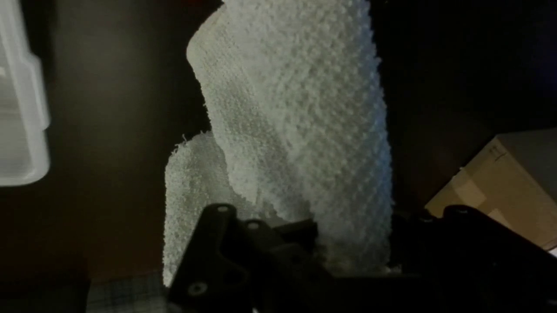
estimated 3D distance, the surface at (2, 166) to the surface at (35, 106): 4 in
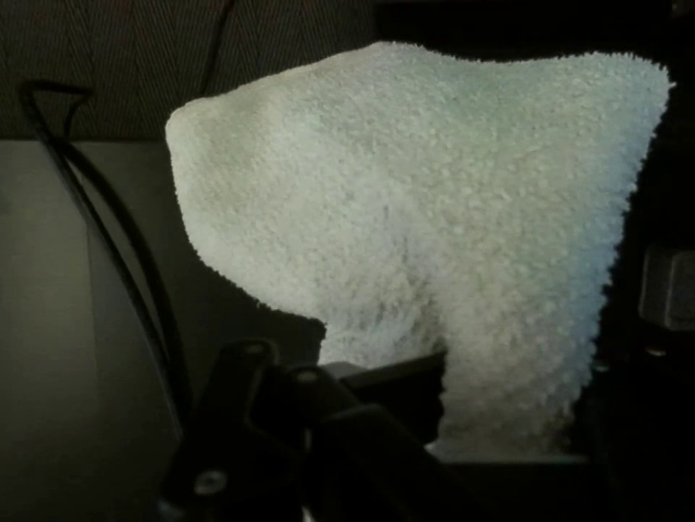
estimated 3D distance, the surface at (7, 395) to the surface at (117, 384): 3 in
